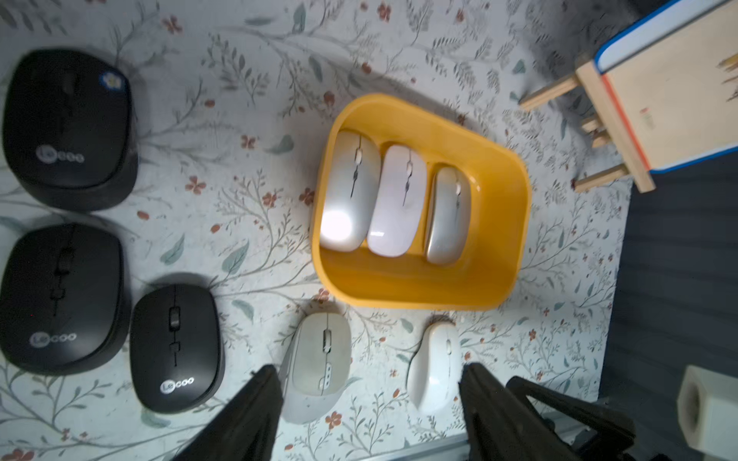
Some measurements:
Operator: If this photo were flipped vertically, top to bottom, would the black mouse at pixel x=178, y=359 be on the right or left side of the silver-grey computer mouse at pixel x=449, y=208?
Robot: Left.
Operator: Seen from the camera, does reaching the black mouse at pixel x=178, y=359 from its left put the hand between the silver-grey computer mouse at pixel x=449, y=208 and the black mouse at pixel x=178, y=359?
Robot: No.
